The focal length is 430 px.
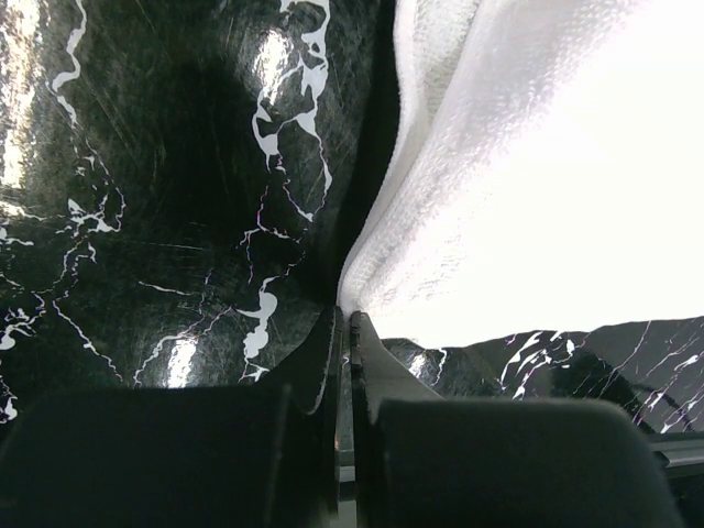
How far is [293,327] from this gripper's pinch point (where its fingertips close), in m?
0.021

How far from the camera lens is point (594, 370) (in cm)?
25.7

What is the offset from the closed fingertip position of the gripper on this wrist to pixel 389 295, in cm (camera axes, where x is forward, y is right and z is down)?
(0.8, 1.5, -0.9)

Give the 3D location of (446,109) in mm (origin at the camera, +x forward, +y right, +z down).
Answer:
(127, 28, -47)

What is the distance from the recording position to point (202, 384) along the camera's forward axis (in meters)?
0.155

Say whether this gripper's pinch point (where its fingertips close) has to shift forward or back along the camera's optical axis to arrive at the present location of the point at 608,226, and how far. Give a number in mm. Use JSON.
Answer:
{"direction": "forward", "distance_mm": 30}

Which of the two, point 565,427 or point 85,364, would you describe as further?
point 85,364

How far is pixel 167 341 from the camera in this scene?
0.140 metres

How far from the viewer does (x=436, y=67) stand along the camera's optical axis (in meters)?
0.123

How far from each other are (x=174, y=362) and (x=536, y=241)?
0.142 m

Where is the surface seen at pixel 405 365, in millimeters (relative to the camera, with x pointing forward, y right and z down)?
(95, 11, 22)

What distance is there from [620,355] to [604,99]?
0.183 meters

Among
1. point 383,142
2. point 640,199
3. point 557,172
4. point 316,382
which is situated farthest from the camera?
point 640,199

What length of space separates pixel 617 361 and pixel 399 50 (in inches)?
9.47

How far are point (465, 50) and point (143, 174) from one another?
0.314ft

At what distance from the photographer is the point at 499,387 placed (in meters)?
0.229

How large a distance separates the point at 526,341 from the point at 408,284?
9.3cm

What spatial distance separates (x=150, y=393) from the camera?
3.4 cm

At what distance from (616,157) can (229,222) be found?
0.140 m

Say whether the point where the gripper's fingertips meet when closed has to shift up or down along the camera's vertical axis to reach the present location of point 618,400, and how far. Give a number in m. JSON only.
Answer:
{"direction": "down", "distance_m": 0.073}

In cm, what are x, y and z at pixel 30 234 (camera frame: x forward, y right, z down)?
(10.8, -8.2, -0.8)

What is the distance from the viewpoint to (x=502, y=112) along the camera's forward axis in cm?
12.6

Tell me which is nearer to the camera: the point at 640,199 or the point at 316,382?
the point at 316,382

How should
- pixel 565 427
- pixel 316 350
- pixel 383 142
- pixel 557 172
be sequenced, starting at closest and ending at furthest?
1. pixel 565 427
2. pixel 316 350
3. pixel 383 142
4. pixel 557 172

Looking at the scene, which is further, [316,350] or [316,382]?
[316,350]

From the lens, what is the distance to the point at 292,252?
0.454 ft

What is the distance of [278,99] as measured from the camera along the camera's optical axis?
0.369ft
